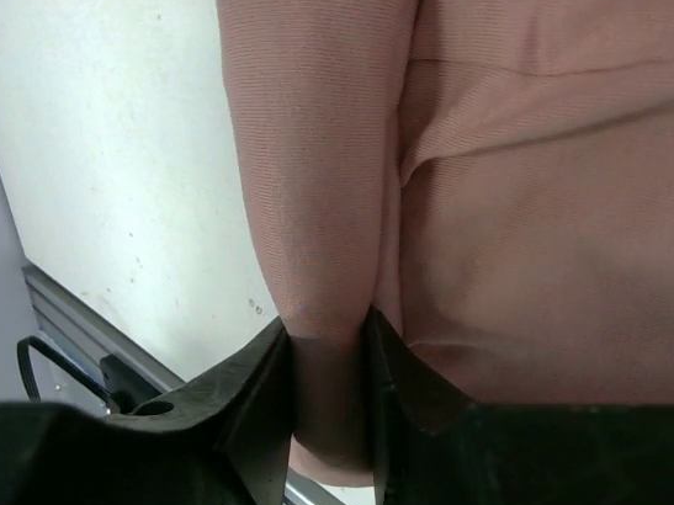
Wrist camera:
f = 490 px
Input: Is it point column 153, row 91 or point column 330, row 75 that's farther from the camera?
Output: I'd go with point column 153, row 91.
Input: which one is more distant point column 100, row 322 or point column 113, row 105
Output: It would be point column 100, row 322.
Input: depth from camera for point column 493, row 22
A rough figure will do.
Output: Around 105 millimetres.
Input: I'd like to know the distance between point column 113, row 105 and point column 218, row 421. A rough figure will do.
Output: 230 millimetres or so.
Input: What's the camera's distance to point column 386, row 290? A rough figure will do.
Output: Roughly 137 millimetres from the viewpoint.
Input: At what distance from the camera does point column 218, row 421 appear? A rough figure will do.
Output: Estimated at 69 millimetres.
